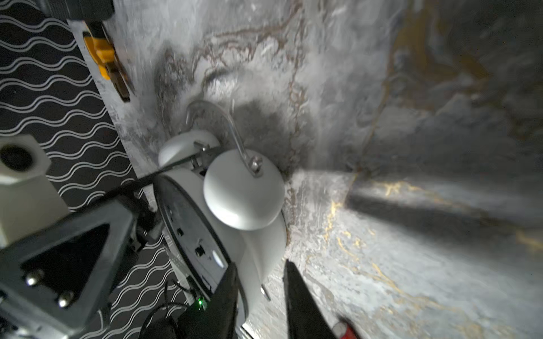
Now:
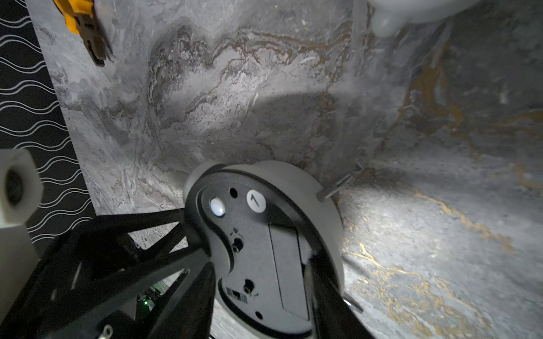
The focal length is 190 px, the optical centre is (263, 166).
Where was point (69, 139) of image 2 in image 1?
[131, 165]
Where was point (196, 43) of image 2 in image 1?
[178, 62]
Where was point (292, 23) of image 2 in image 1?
[244, 11]
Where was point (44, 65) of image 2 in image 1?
[106, 109]
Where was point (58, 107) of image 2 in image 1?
[120, 140]
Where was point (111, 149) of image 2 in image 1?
[152, 169]
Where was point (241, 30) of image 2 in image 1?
[206, 37]
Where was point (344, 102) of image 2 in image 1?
[315, 89]
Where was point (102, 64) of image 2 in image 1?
[128, 100]
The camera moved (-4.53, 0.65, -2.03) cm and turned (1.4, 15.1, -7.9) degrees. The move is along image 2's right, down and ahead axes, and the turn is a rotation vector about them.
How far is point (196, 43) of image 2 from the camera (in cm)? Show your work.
Same point in image 1: (178, 62)
Lens distortion: small, but non-square pixels can throw off triangulation
Estimated depth ≈ 16.6 cm
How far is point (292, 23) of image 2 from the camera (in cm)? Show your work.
Same point in image 1: (244, 11)
Lens distortion: small, but non-square pixels can throw off triangulation
Estimated depth ≈ 12.0 cm
